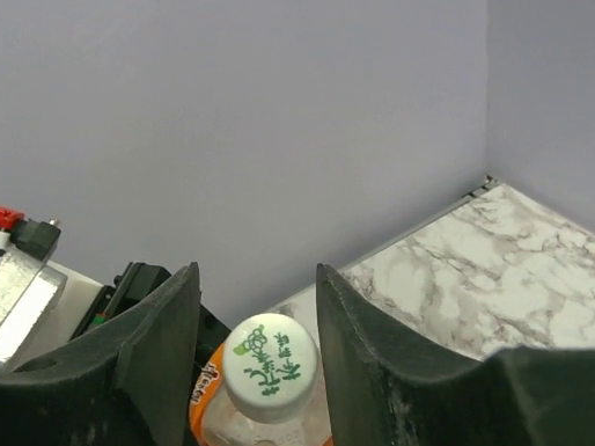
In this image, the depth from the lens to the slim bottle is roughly 5.1 inches.
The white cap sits 5.0 inches from the camera.
